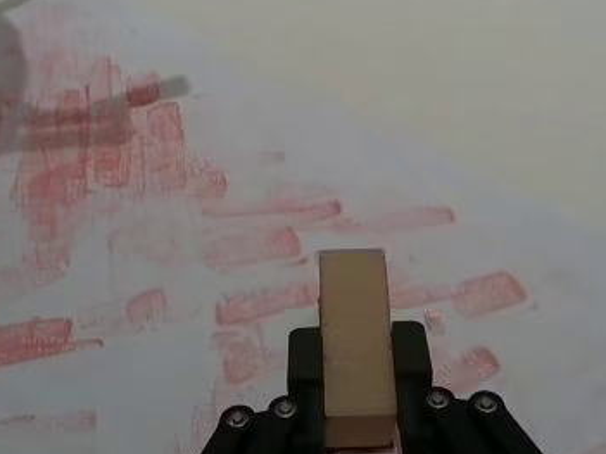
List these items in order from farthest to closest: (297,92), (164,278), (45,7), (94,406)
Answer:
1. (45,7)
2. (297,92)
3. (164,278)
4. (94,406)

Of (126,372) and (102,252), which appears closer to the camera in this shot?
(126,372)

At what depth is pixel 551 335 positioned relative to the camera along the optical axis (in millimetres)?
212

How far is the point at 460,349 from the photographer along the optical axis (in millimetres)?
212

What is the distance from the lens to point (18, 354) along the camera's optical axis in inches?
8.43

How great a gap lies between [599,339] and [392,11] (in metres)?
0.165

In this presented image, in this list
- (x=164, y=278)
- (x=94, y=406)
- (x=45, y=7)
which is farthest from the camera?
(x=45, y=7)

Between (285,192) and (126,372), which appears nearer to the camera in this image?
(126,372)

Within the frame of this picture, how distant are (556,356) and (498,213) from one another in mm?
54

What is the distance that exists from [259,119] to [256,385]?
0.350ft

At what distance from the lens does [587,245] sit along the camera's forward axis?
0.227 meters

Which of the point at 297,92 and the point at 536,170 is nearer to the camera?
the point at 536,170

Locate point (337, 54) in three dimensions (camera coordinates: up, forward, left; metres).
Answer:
(0.073, 0.282, -0.015)

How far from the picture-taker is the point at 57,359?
213 mm

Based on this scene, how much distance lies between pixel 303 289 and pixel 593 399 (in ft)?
0.309

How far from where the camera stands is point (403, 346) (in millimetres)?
164

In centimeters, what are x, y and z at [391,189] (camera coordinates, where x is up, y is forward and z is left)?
(1.4, 24.5, -3.2)

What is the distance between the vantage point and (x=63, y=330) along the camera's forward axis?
21.8cm

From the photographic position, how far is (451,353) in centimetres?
21.1

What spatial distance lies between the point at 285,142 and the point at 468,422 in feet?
0.463

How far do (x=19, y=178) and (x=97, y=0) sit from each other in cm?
10.1

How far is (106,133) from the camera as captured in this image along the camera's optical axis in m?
0.264

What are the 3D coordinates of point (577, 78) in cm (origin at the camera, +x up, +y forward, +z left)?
(6.1, 26.8, -11.2)
